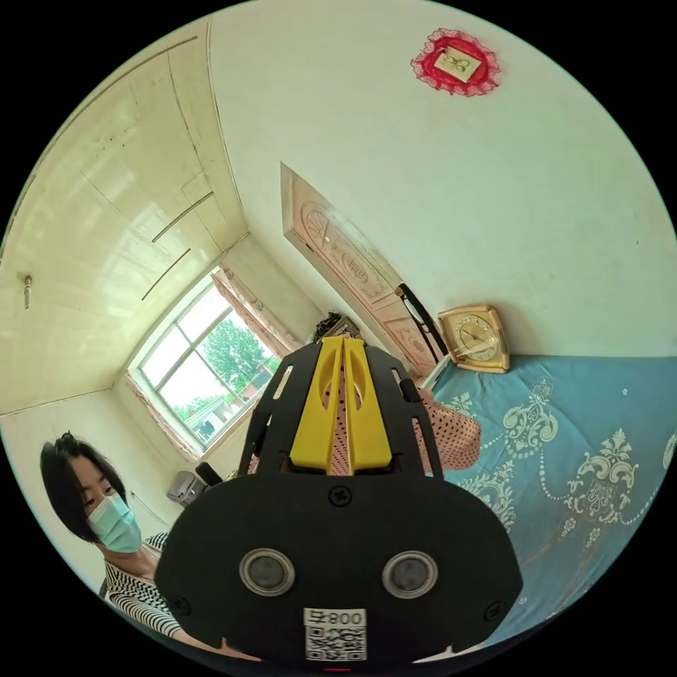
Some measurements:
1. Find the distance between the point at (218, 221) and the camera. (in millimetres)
2118 millimetres
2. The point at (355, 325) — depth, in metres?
2.380 metres
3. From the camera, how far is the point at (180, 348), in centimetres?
284.5 centimetres
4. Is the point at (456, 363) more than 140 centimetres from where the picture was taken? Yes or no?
no
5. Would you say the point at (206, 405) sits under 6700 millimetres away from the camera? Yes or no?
yes
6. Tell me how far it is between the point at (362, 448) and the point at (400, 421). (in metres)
0.019 metres
